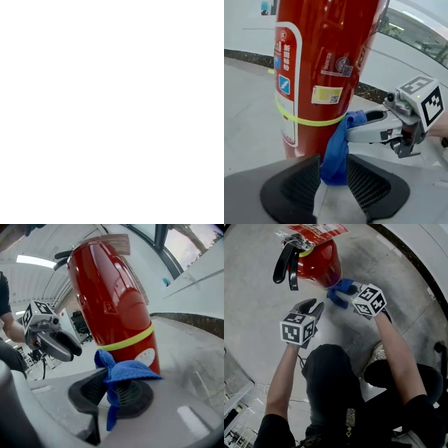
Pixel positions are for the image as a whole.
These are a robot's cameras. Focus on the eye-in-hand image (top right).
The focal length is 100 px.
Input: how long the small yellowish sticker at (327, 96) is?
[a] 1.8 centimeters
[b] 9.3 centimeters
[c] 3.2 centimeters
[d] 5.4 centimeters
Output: [c] 3.2 centimeters
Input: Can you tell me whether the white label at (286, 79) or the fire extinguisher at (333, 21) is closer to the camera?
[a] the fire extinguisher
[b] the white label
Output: [a] the fire extinguisher
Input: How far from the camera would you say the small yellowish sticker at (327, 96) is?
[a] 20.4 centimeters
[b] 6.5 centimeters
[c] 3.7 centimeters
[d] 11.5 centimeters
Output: [d] 11.5 centimeters
